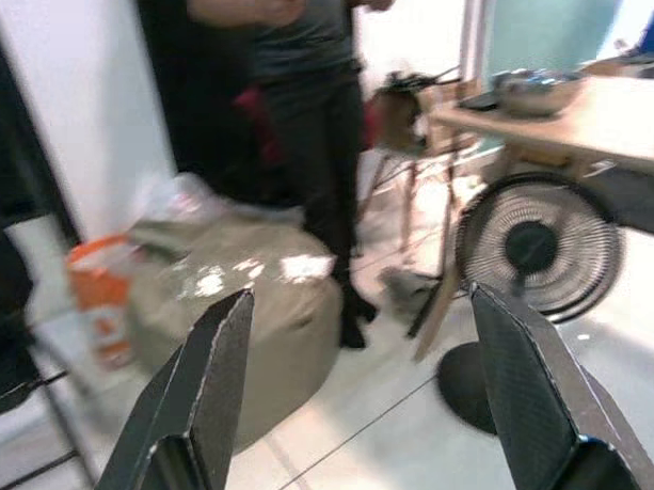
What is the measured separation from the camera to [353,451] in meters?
0.946

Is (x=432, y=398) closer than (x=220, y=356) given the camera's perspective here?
No

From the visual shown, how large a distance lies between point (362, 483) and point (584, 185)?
28.69 inches

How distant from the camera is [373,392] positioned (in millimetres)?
1073

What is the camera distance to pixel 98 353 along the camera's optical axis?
3.901ft

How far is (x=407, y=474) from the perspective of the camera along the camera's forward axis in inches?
35.32

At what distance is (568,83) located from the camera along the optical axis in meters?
0.813

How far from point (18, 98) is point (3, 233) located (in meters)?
0.408

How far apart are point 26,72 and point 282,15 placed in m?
0.635

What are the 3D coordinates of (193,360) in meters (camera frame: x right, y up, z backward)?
(-0.024, -0.021, -0.079)

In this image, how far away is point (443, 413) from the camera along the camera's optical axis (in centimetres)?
101.3

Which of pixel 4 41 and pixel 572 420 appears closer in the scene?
pixel 572 420

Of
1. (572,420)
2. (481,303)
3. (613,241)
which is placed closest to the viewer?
(572,420)

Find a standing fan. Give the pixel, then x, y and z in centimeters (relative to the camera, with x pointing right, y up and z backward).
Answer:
(537, 252), at (40.2, -1.4, -83.8)

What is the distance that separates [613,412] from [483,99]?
0.942 meters

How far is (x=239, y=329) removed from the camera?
10.1cm

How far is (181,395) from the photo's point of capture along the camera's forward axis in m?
0.073

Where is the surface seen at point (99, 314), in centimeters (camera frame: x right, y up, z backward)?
(-59.4, -18.1, -113.8)
